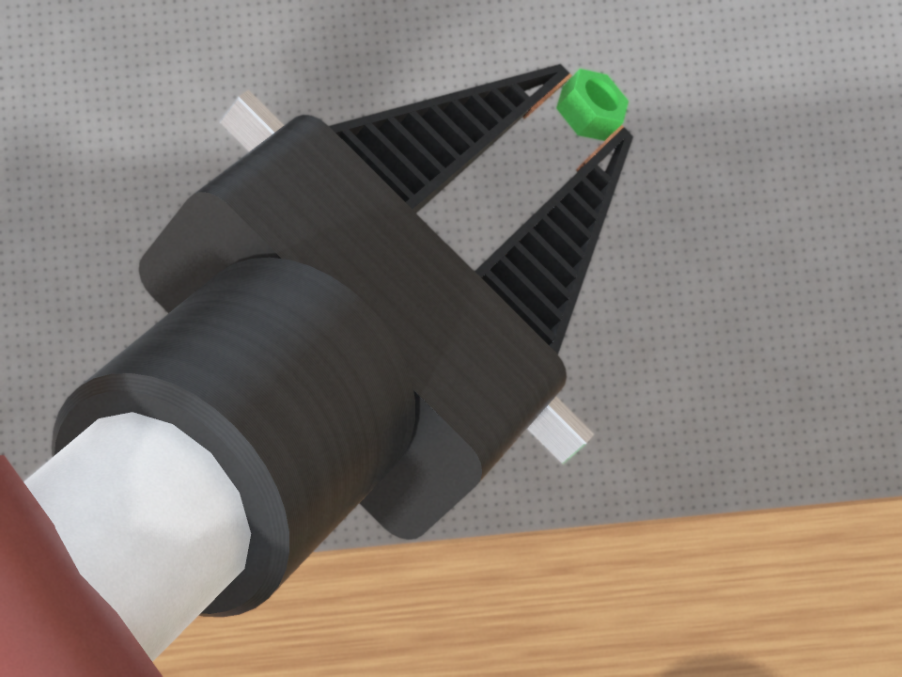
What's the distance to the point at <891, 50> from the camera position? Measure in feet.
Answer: 6.1 feet
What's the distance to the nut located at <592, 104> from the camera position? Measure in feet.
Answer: 2.3 feet
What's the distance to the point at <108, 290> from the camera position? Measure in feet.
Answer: 6.1 feet
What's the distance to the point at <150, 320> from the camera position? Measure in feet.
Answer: 6.0 feet
